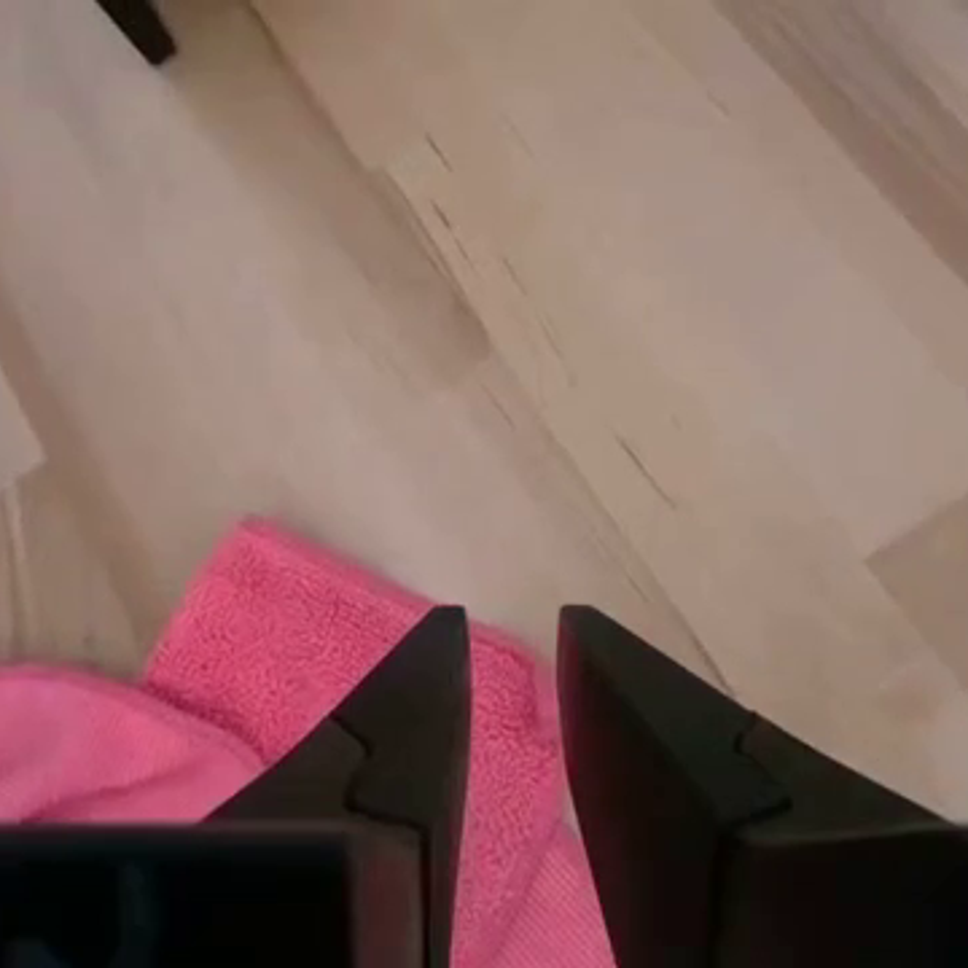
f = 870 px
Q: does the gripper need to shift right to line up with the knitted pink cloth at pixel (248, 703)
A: No.
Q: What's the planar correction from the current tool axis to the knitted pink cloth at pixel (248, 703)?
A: 6.4 centimeters left, 8.4 centimeters down.
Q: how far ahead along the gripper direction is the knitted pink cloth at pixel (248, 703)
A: ~11.0 centimeters.
